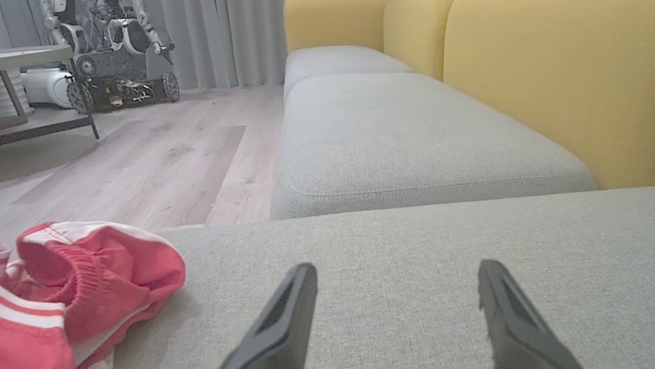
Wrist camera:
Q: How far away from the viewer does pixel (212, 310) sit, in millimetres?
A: Approximately 325 mm.
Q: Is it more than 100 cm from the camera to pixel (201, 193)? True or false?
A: True.
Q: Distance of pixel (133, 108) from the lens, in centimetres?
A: The depth is 314 cm.
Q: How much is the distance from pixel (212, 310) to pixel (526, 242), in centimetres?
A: ~28 cm
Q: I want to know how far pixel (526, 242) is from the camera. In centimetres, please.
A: I'd say 36 cm.
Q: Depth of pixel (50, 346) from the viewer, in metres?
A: Approximately 0.22 m.
